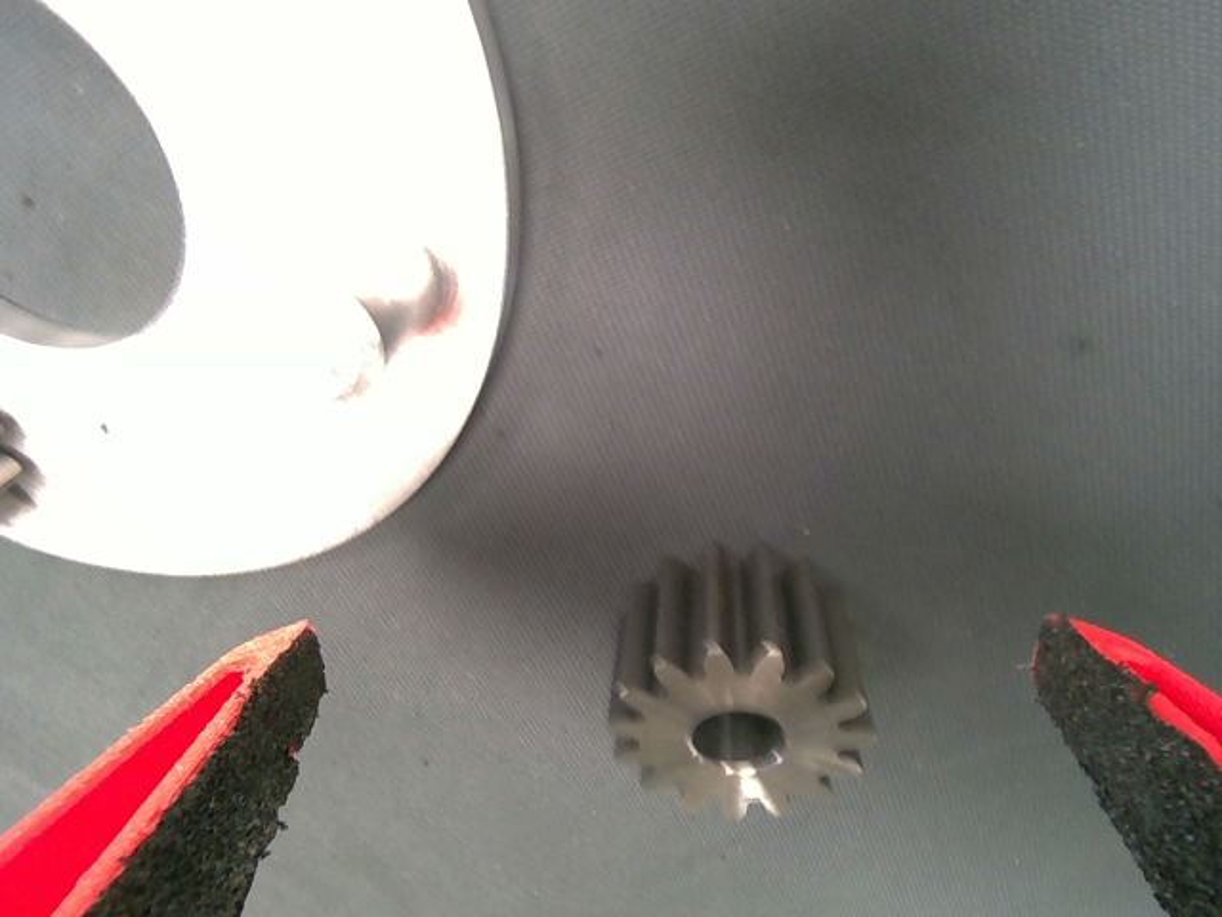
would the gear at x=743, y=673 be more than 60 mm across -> nope
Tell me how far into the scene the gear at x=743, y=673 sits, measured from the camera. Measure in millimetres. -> 107 mm
